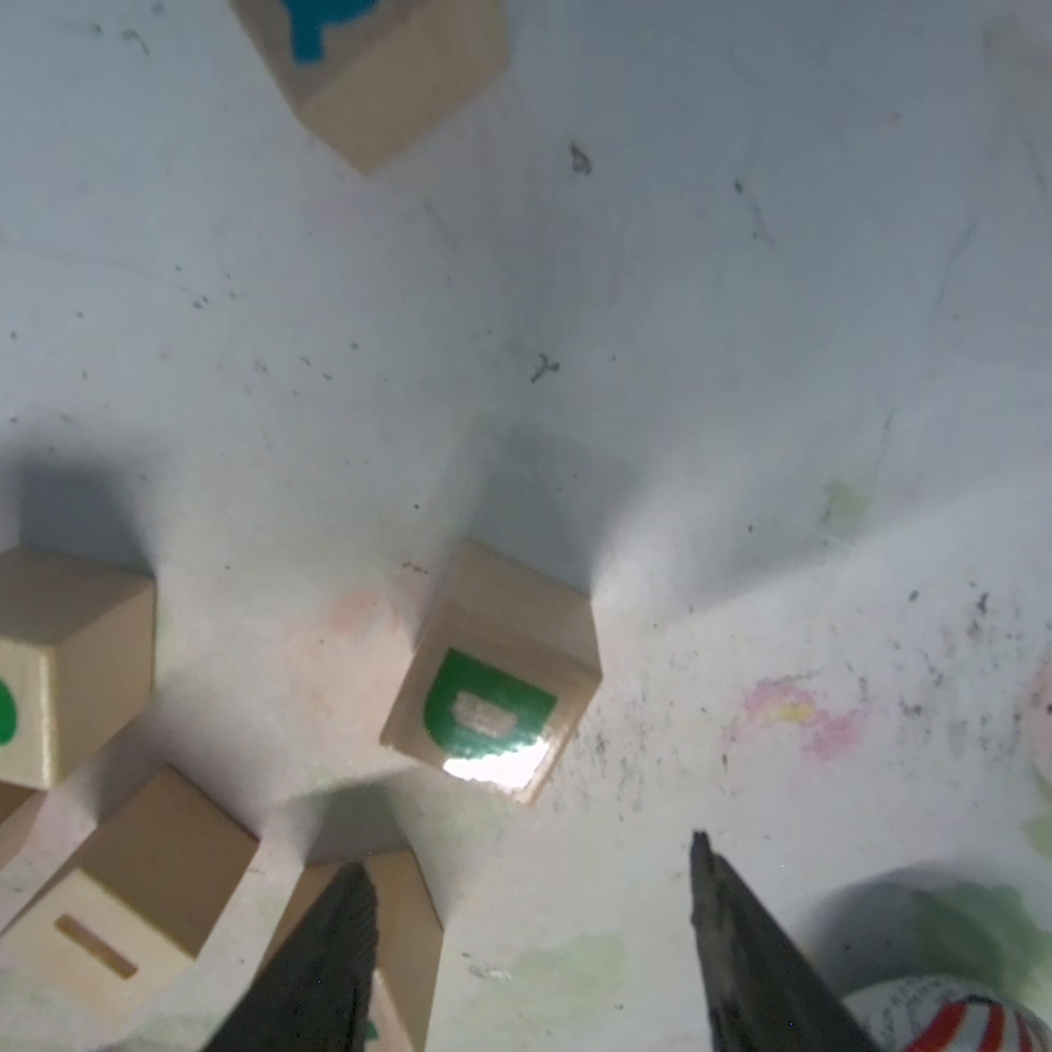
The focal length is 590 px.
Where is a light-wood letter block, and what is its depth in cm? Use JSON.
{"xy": [110, 933], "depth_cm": 11.9}
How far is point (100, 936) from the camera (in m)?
0.119
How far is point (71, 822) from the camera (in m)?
0.148
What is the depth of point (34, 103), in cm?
10.1
